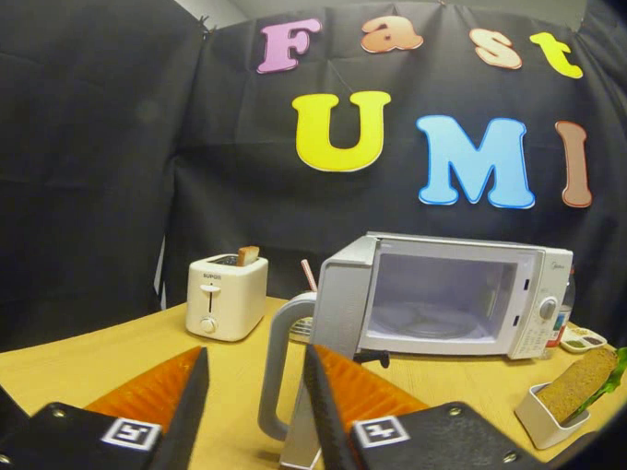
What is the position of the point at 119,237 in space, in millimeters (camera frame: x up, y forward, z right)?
(-10, 793, -593)

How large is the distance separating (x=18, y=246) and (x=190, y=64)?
1018mm

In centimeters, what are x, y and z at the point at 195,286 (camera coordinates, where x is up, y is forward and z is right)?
(-10.9, 51.6, -21.2)

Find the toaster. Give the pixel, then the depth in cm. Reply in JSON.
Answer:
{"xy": [225, 296], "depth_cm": 52.1}

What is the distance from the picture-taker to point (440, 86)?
78.4cm

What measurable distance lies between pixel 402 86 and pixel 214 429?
104.8 centimetres

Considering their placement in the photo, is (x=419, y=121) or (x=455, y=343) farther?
(x=419, y=121)

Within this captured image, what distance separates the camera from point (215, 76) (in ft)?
3.293

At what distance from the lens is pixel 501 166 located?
723 millimetres

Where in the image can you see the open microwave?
(454, 307)

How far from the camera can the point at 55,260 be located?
1.910 feet

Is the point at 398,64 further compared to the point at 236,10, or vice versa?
the point at 236,10

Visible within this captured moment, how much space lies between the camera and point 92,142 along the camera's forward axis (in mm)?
655

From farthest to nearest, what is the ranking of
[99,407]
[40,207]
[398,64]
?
[398,64] → [40,207] → [99,407]

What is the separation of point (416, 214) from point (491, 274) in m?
0.325

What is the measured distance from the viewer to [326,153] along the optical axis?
87.6 centimetres

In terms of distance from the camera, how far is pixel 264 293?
66.9cm

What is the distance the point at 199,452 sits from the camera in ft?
0.729

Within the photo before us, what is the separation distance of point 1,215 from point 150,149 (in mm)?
566
